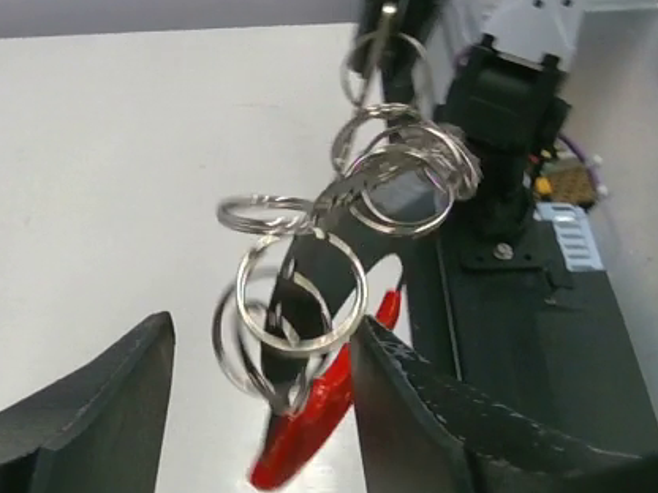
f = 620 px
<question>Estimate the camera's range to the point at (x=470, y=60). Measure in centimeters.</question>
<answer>47.2 cm</answer>
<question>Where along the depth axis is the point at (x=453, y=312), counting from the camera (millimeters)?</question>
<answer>507 mm</answer>
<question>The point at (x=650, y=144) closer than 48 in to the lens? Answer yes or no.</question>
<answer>Yes</answer>
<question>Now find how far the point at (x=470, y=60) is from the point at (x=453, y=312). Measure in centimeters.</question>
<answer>19.3 cm</answer>
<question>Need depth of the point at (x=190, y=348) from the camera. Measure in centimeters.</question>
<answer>48.5 cm</answer>
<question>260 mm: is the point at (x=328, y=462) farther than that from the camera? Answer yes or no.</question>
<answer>Yes</answer>
